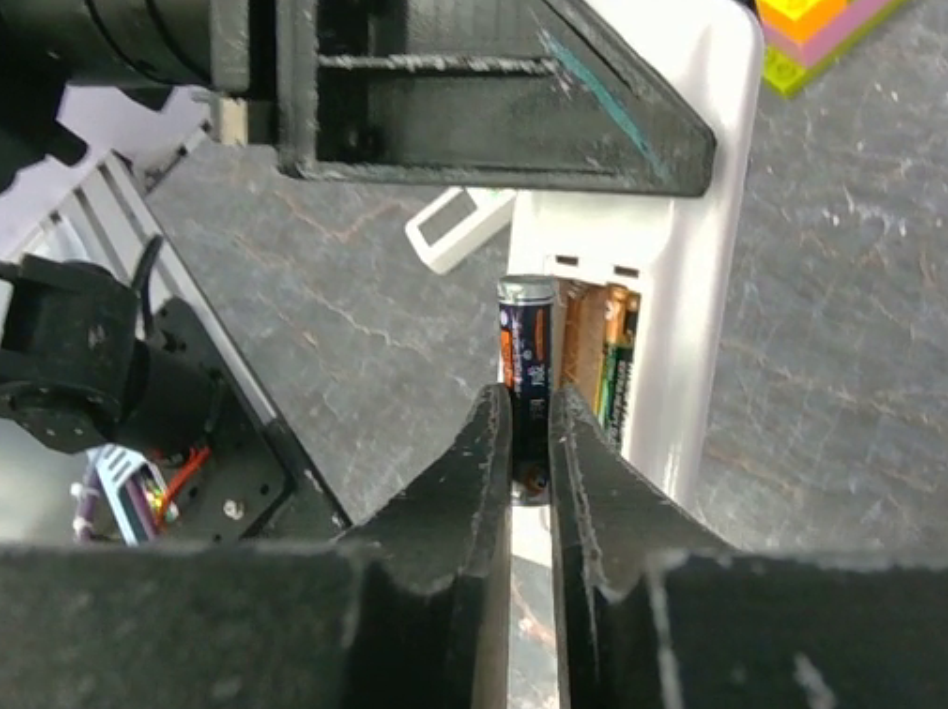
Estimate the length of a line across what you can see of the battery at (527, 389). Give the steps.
Physical size ≈ 3.9 cm
Endpoints: (527, 276), (527, 501)
Size in the image = 501 − 276 = 225 px
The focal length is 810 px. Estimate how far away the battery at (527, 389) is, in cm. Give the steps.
Distance from the camera = focal length × physical size / size in the image = 810 × 3.9 / 225 = 14.0 cm
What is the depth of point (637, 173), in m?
0.153
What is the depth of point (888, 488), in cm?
33.7
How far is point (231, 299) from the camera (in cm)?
56.2
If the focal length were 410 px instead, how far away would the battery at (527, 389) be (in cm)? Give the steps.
Distance from the camera = focal length × physical size / size in the image = 410 × 3.9 / 225 = 7.1 cm
